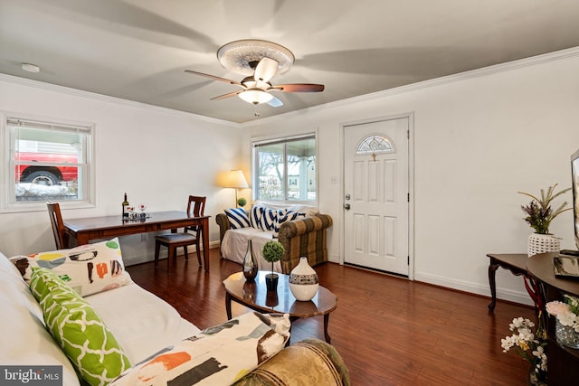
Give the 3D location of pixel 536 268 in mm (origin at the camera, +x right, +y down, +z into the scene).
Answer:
(1299, 396, 1483)

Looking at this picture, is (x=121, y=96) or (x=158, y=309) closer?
(x=158, y=309)

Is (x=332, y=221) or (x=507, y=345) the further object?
(x=332, y=221)

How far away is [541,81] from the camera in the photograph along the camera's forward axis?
105 inches

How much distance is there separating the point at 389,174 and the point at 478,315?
5.90 ft

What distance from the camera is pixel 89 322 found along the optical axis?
93cm

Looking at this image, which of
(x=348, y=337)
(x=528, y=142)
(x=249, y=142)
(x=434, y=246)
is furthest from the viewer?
(x=249, y=142)

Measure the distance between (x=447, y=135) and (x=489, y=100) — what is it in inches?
19.6

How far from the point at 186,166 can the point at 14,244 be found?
2333 millimetres

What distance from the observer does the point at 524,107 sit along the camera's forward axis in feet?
9.00

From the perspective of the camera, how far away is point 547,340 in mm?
1448

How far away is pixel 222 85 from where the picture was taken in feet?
11.2

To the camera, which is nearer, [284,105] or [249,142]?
[284,105]

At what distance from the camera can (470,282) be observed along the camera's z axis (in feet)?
10.0

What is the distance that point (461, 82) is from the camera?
10.1 feet

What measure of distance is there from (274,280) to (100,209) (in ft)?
10.0

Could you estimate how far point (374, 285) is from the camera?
3.32m

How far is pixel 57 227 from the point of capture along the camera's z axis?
9.30 feet

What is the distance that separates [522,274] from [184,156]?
458 cm

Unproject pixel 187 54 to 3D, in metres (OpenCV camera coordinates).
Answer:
(-0.94, -1.28, 2.61)

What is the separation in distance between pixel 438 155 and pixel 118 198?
4.27m

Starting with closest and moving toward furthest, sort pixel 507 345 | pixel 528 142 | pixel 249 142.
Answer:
pixel 507 345
pixel 528 142
pixel 249 142

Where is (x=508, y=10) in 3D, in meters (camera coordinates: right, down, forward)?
(1.52, -1.27, 1.95)
